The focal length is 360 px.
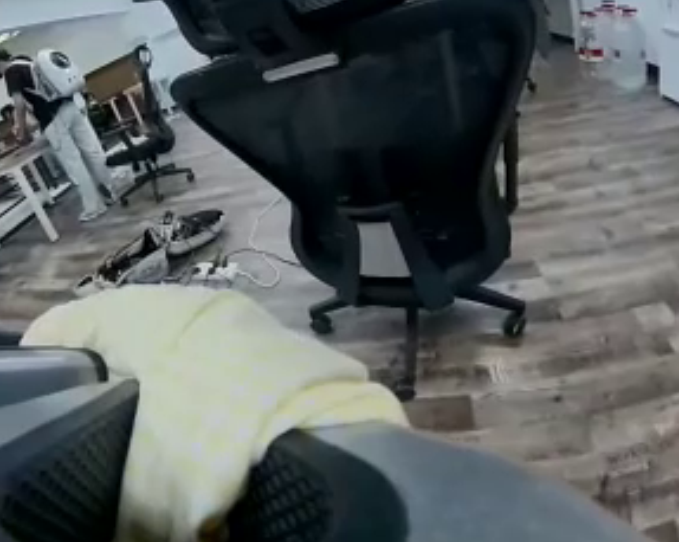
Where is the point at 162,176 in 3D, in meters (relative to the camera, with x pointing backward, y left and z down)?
(-2.714, 1.470, -0.803)

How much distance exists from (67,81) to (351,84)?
255.8cm

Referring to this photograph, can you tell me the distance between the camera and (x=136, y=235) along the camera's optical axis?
197.9 centimetres

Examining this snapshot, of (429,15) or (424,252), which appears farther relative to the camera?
(424,252)

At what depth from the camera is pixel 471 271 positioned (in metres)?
0.791

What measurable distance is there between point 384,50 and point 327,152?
0.233 metres

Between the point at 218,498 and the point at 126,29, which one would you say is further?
the point at 126,29

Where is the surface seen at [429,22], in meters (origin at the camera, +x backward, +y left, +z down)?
(-0.346, -0.115, -0.248)

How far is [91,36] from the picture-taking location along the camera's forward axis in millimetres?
3638

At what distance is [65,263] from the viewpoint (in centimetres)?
182.7

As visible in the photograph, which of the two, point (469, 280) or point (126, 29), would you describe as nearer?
point (469, 280)

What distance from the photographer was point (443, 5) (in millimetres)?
330

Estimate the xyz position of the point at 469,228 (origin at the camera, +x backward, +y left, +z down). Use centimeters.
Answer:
(-72.2, -24.8, -7.4)

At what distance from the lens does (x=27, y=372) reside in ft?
0.269

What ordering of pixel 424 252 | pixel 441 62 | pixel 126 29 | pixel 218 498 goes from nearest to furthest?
pixel 218 498 → pixel 441 62 → pixel 424 252 → pixel 126 29

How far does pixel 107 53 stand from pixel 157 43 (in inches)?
32.28

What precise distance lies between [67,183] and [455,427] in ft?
13.688

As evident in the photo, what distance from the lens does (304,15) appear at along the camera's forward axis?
0.982ft

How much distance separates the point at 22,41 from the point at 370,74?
584.1cm

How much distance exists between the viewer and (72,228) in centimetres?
224.6

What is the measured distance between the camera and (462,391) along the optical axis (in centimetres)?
101.9

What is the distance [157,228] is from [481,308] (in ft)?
4.897

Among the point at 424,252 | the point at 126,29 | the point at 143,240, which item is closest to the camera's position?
the point at 424,252
